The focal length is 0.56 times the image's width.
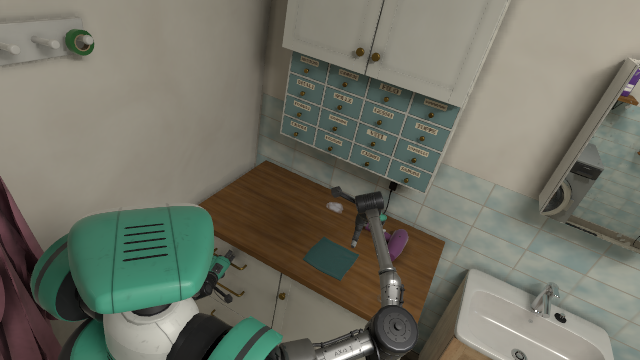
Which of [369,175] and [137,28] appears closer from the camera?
[137,28]

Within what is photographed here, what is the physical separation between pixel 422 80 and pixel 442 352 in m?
1.100

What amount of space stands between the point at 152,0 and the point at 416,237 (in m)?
1.427

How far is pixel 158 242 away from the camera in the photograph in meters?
0.525

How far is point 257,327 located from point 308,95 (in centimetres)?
110.9

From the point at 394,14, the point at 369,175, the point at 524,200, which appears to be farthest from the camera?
the point at 369,175

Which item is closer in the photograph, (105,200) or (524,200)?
(105,200)

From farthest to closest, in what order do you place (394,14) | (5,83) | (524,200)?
(524,200), (394,14), (5,83)

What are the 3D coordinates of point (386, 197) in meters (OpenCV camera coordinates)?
(0.330, 0.087, 1.820)

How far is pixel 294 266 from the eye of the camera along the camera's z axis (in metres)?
1.464

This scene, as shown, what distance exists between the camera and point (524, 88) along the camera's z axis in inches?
53.15

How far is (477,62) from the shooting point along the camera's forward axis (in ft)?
3.766

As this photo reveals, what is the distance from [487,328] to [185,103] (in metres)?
1.608

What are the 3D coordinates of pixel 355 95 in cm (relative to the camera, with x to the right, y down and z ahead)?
(14.2, -33.9, 147.4)

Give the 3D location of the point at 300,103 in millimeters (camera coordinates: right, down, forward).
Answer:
(-85, -335, 1606)

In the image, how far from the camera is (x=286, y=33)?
140.6cm

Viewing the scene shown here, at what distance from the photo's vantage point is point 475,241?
5.575 ft

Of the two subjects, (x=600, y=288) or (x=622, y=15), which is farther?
(x=600, y=288)

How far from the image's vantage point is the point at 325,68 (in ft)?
4.863

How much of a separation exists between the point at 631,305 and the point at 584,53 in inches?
41.27

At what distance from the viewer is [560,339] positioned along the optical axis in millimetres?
1567

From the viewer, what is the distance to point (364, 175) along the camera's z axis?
5.988 feet

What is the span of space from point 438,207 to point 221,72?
1.143 metres
